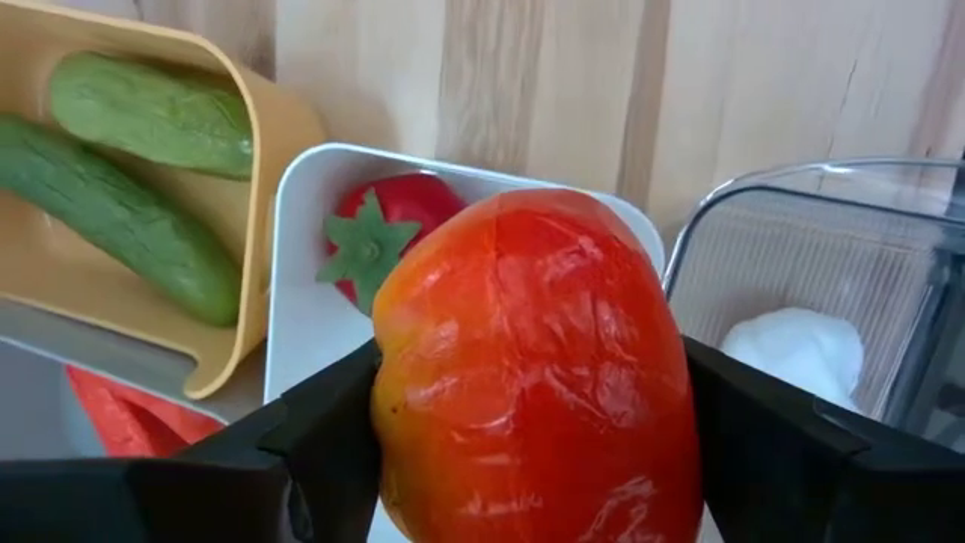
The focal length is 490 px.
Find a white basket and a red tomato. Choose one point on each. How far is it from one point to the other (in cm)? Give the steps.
White basket: pixel (303, 198), depth ≈ 18.2 cm
Red tomato: pixel (528, 379), depth ≈ 7.3 cm
Gap across the image ≈ 8.7 cm
Depth gap = 18.2 − 7.3 = 10.9 cm
Total distance = √(gap across the image² + depth gap²) = √(8.7² + 10.9²) = 13.9 cm
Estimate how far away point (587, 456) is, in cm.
7.2
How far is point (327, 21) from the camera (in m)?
0.24
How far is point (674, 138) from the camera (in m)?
0.23
